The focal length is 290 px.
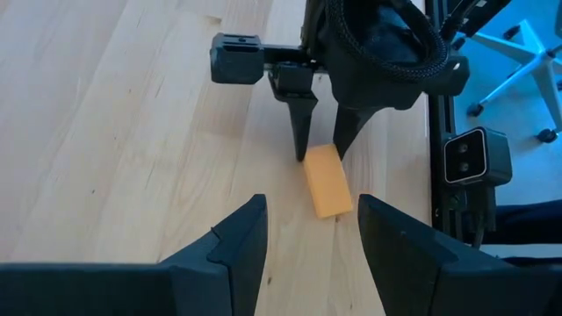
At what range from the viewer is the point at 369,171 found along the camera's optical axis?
274 mm

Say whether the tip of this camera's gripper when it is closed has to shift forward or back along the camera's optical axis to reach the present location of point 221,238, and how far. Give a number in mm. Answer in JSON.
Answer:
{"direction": "back", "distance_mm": 38}

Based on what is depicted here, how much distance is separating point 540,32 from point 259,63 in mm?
1917

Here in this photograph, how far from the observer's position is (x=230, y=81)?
0.612 ft

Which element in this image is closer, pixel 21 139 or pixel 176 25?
pixel 21 139

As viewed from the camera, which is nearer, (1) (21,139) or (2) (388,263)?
(2) (388,263)

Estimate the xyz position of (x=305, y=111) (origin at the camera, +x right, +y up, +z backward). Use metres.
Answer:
(0.016, 0.038, -0.217)

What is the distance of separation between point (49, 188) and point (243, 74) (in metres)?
0.179

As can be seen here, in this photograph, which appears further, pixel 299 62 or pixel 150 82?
pixel 150 82

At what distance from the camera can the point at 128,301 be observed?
0.037 metres

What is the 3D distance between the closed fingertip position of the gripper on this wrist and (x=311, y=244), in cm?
14.3

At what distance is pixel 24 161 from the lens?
223 millimetres

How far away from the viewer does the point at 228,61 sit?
0.179 meters

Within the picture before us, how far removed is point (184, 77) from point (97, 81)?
0.076m

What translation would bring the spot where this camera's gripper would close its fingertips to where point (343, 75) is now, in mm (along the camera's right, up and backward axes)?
(23, 66, -46)

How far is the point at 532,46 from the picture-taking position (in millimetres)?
1429

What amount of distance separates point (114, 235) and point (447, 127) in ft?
1.080

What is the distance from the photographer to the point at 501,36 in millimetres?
1538

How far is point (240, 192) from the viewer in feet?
0.804

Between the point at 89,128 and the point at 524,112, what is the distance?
1954 mm

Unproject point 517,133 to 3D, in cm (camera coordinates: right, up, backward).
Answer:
(121.2, 14.2, -145.5)

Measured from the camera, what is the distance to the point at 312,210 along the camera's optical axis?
0.252 m

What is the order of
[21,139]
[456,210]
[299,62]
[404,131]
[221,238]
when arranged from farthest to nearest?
[404,131], [456,210], [21,139], [299,62], [221,238]

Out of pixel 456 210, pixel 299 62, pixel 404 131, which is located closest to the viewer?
pixel 299 62

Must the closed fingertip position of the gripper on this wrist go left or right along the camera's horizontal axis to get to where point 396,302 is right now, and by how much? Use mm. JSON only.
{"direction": "right", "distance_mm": 20}

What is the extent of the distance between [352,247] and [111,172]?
0.696 feet

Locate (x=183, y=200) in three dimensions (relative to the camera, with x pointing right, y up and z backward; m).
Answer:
(-0.083, -0.032, -0.235)
